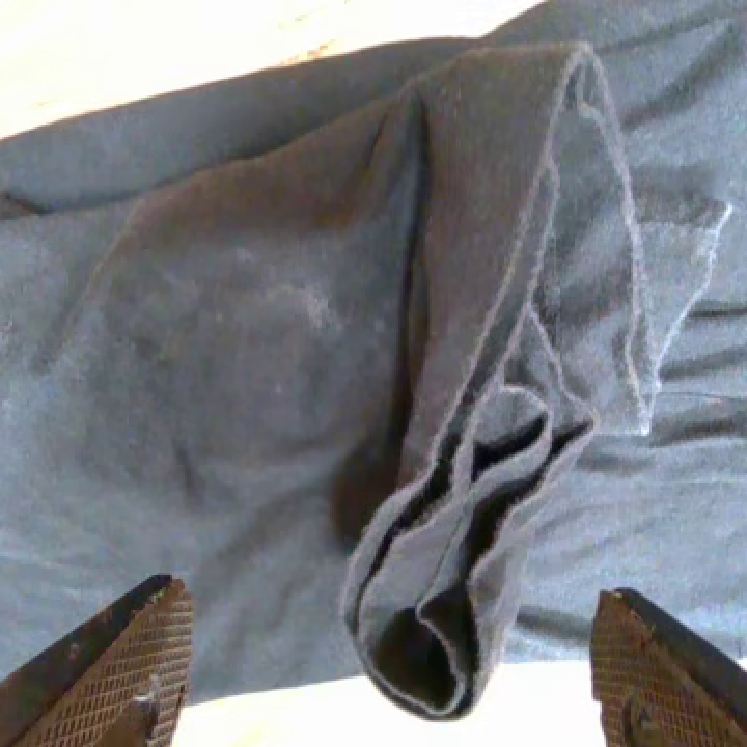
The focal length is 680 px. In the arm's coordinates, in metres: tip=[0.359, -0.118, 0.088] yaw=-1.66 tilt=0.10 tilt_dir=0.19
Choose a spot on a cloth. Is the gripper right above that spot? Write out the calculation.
Cloth: pixel (428, 335)
Where the gripper would land: (400, 426)
Gap right in the picture ≈ 0.006 m
Gap up in the picture ≈ 0.021 m
Picture right, in the arm's axes = (cos(yaw), sin(yaw)) = (cos(-1.66), sin(-1.66)) = (-0.089, -0.996)
Picture up, in the arm's axes = (-sin(yaw), cos(yaw)) = (0.996, -0.089)
Move = gap right · picture right + gap up · picture up = 0.006 · (-0.089, -0.996) + 0.021 · (0.996, -0.089) = (0.020, -0.008) m
Goal = tip + move = (0.359, -0.118) + (0.020, -0.008) = (0.379, -0.126) m
Length of the move = √(0.020² + (-0.008)²) = 0.022 m
Lined up (within 0.02 m)? 0.022 ≥ 0.02, so no
